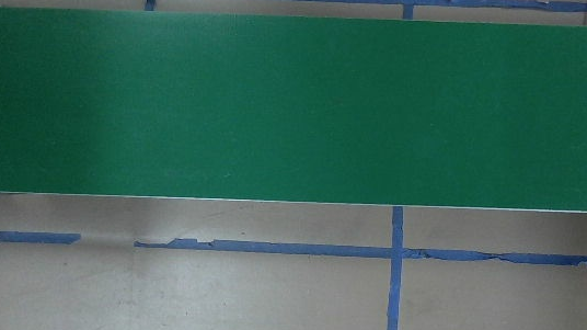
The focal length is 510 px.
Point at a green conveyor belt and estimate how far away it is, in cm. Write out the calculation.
Position in the image: (135, 103)
Opposite edges: (339, 201), (345, 19)
Size in the image = √((345 - 339)² + (201 - 19)²) = 182 px
Real size ≈ 14.7 cm
Depth = focal length × real size / size in the image = 510 × 14.7 / 182 = 41.2 cm
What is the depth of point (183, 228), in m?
0.48
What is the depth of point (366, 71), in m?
0.41
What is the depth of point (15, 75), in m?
0.41
